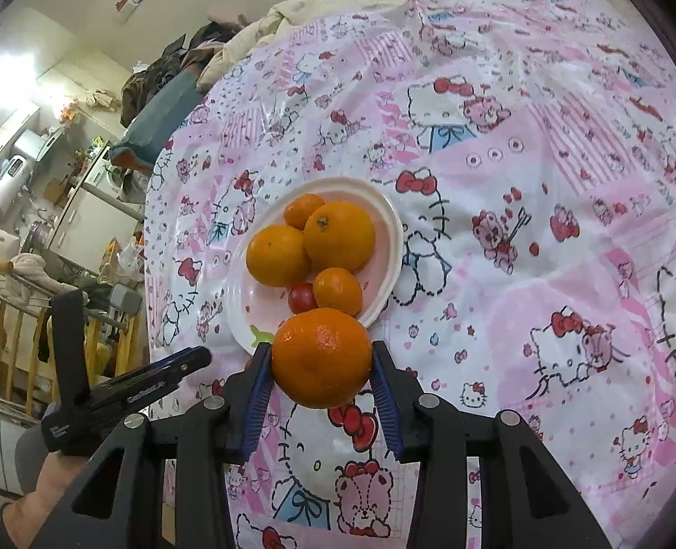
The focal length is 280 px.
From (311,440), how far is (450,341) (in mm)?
135

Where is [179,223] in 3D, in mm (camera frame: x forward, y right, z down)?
(422, -272, -90)

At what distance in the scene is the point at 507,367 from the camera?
14.6 centimetres

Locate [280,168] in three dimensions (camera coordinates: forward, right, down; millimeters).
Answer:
(350, -76, -142)

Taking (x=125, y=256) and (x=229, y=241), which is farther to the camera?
(x=125, y=256)

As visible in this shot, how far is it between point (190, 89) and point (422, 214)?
0.798 metres

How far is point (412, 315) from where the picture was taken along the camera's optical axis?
0.200 metres

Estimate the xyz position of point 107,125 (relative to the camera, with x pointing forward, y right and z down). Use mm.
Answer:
(1821, -2341, -1572)

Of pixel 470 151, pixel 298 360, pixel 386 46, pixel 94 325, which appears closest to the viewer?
pixel 298 360

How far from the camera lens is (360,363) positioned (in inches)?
4.15

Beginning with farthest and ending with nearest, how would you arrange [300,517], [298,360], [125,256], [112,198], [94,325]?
[112,198] → [125,256] → [94,325] → [300,517] → [298,360]

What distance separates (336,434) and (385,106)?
1.218 feet

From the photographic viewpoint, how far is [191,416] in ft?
0.210

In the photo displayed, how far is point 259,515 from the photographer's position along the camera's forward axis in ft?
0.556

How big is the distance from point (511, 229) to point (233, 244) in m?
0.312

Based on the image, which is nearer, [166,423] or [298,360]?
[166,423]

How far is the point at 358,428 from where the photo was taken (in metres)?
0.186

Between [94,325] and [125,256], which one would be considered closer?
[94,325]

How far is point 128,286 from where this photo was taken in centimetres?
166.6

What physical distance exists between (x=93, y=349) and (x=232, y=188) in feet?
5.001

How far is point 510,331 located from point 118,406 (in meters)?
0.266

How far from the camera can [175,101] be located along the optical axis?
0.543 meters

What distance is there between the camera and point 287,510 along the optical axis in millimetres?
165
